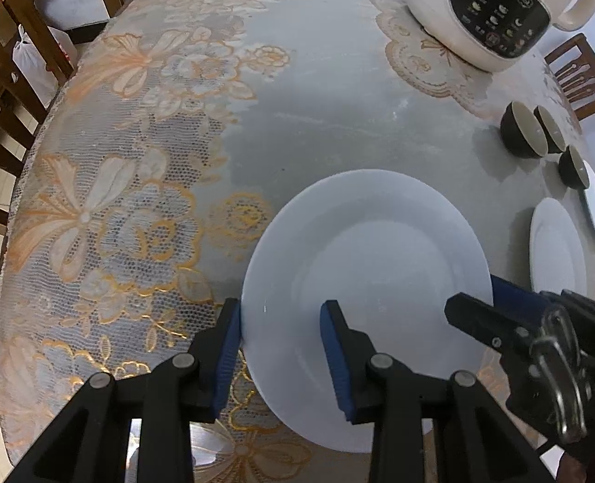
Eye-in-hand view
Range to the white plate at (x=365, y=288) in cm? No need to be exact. 14 cm
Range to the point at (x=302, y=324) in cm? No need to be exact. 13 cm
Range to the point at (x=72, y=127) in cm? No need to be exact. 13 cm
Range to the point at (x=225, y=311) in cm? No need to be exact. 11 cm
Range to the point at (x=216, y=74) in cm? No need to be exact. 16 cm
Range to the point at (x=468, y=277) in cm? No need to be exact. 15 cm
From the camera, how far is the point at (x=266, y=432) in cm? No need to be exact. 12 cm
